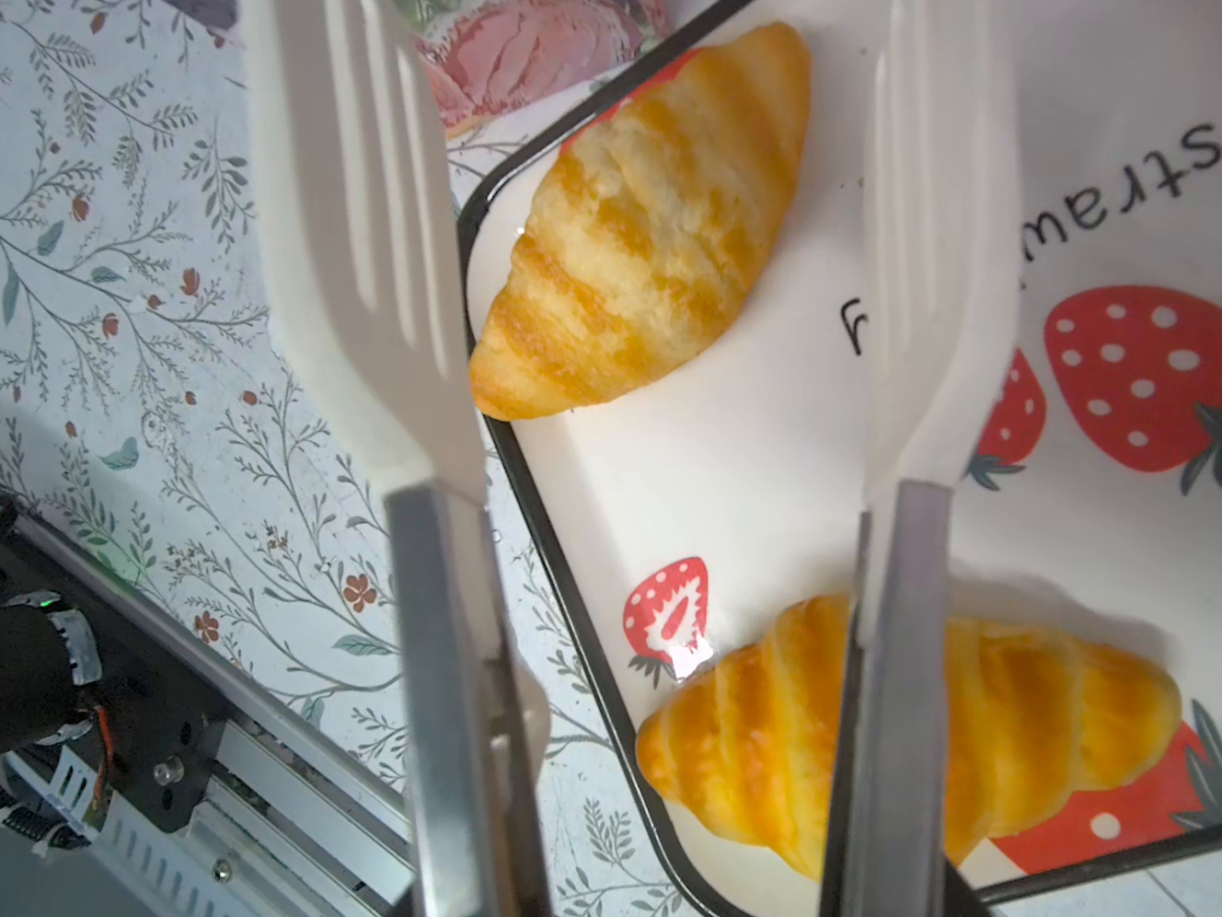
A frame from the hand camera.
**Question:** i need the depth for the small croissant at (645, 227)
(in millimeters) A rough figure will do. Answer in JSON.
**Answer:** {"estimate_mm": 169}

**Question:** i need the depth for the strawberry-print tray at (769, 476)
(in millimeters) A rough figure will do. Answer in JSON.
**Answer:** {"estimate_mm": 207}

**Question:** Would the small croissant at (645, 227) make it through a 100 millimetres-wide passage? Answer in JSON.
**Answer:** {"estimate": true}

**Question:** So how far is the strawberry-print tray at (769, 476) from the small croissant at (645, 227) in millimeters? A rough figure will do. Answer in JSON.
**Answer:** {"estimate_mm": 84}

